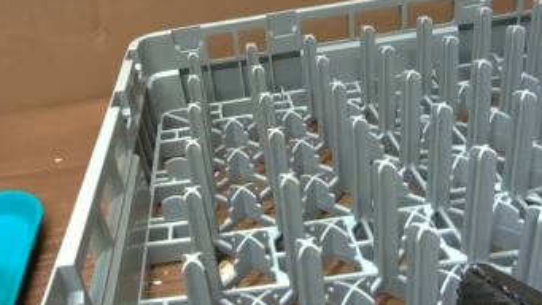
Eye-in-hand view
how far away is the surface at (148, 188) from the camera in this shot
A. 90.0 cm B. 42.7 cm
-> B
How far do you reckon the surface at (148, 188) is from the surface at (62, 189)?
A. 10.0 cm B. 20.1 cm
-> A
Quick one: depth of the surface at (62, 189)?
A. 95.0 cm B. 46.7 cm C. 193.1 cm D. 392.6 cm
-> B
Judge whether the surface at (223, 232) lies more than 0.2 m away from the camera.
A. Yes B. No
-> A
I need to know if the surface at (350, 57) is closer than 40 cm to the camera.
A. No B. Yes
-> A
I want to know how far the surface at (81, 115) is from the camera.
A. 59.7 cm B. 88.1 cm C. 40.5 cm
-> A
